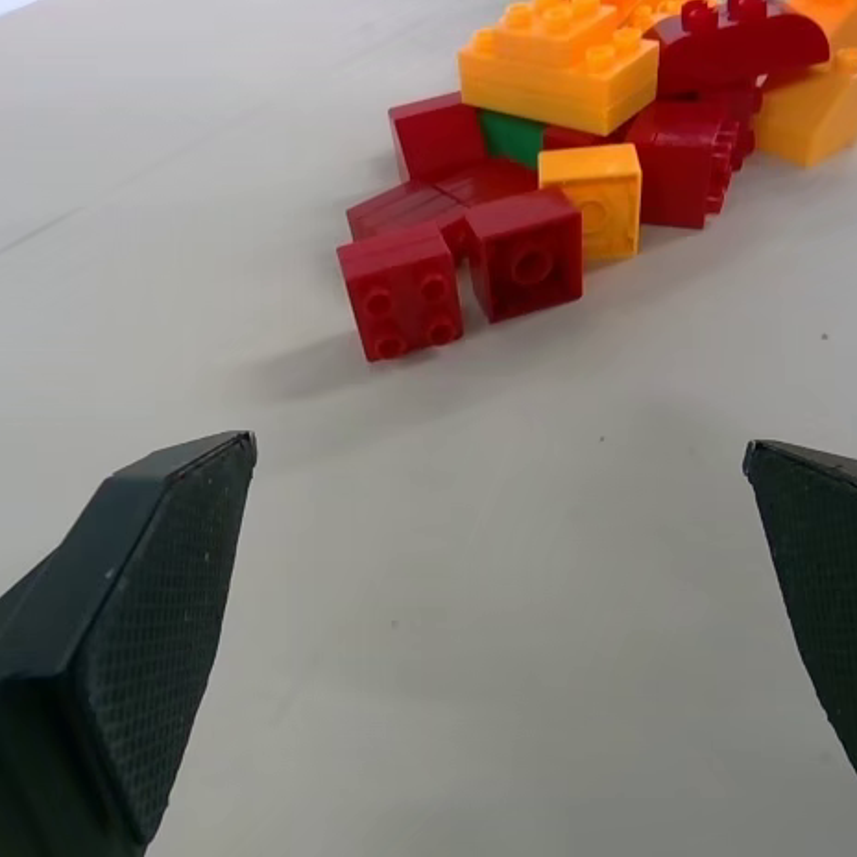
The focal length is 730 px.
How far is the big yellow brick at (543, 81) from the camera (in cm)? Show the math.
Actual span: about 6.3 cm
Edge pixels: (461, 83), (654, 80)
Apparent span = sqrt((654 - 461)^2 + (83 - 80)^2) = 193 px
Depth = focal length * actual span / apparent span = 730 * 6.3 / 193 = 23.8 cm
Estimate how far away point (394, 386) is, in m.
0.20
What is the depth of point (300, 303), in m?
0.23
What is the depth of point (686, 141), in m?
0.21
